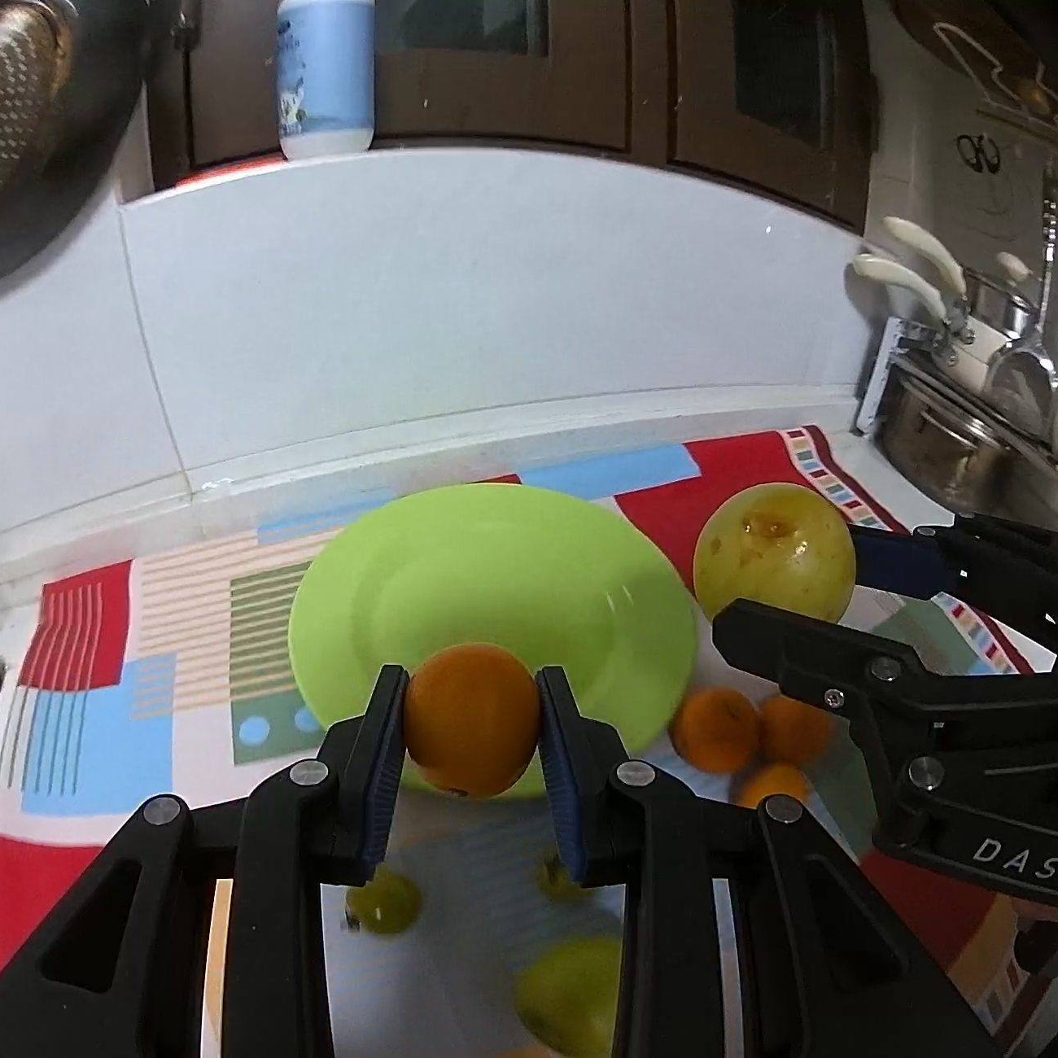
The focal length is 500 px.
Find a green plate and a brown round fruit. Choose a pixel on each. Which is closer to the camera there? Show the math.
Green plate: at (542, 574), depth ≈ 29.7 cm
Brown round fruit: at (469, 699), depth ≈ 9.6 cm
Compare the depths: 9.6 < 29.7
Answer: brown round fruit
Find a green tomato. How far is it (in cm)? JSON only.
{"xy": [388, 905], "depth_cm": 14.7}
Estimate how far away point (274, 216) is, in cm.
22.0
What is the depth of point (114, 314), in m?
0.216
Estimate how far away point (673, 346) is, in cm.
36.2
